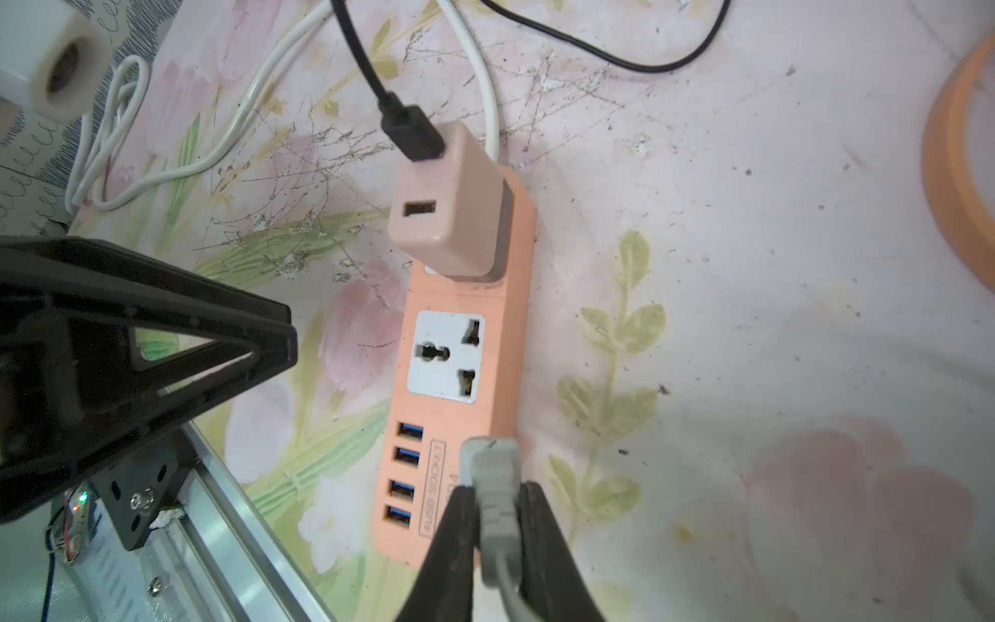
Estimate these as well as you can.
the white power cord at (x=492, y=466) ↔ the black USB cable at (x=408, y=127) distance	9.3 centimetres
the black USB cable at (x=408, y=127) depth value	10.0 centimetres
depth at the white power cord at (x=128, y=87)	38.5 centimetres
